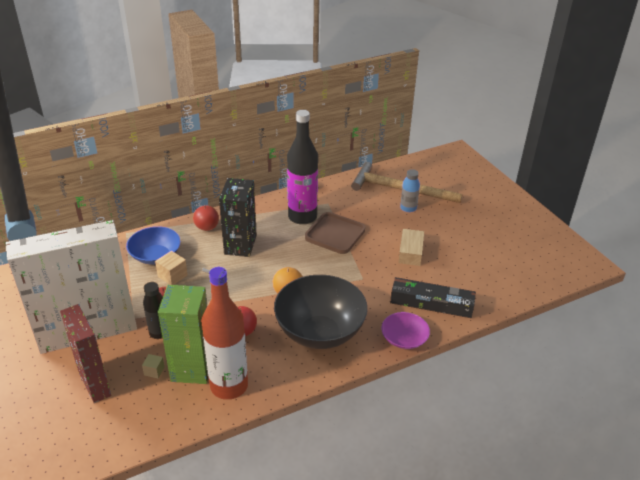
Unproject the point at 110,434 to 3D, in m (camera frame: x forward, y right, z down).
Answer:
(1.326, -0.390, 0.362)

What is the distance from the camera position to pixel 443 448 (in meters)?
2.37

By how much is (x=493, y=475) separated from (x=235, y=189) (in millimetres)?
1324

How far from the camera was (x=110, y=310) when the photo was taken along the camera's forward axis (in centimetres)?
147.0

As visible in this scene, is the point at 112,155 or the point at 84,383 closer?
the point at 84,383

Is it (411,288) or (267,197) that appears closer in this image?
(411,288)

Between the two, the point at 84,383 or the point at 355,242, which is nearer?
the point at 84,383

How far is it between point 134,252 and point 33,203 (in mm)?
438

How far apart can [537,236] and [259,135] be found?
2.863 ft

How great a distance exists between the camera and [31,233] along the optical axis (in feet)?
4.89

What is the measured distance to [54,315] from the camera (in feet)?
4.67

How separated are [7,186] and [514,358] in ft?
6.33

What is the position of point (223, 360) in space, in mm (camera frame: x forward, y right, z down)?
(1318, -179, 223)

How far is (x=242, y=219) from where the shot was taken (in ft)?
5.40

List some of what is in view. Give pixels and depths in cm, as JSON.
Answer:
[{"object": "box", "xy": [71, 281], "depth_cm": 139.0}, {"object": "bowl", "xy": [152, 244], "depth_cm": 174.1}]

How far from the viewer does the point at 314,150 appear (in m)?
1.71

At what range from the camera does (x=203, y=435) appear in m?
1.33

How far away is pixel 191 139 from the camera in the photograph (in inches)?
81.00
